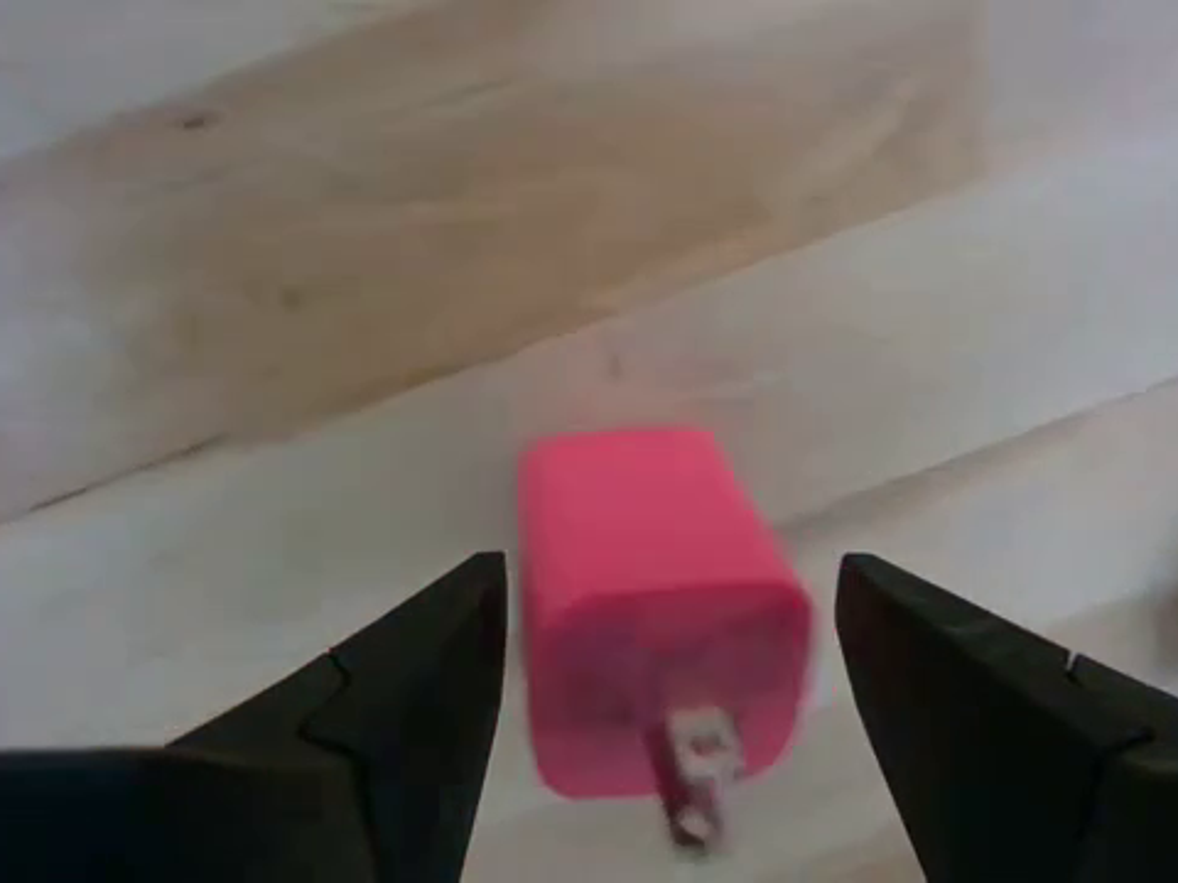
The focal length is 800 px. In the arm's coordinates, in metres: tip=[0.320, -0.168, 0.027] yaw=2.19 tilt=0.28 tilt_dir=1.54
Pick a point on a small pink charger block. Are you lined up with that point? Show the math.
Small pink charger block: pixel (656, 602)
Spot straight below the gripper: (677, 587)
Error right in the image ≈ -0.008 m
Error up in the image ≈ 0.014 m
Image right, in the arm's axes = (cos(yaw), sin(yaw)) = (cos(2.19), sin(2.19)) = (-0.580, 0.814)
Image up, in the arm's axes = (-sin(yaw), cos(yaw)) = (-0.814, -0.580)
Move = error right * image right + error up * image up = -0.008 * (-0.580, 0.814) + 0.014 * (-0.814, -0.580) = (-0.007, -0.015) m
Target = tip + move = (0.320, -0.168) + (-0.007, -0.015) = (0.313, -0.183) m
Length of the move = sqrt((-0.007)^2 + (-0.015)^2) = 0.017 m
Lined up (within 0.02 m)? 0.017 < 0.02, so yes
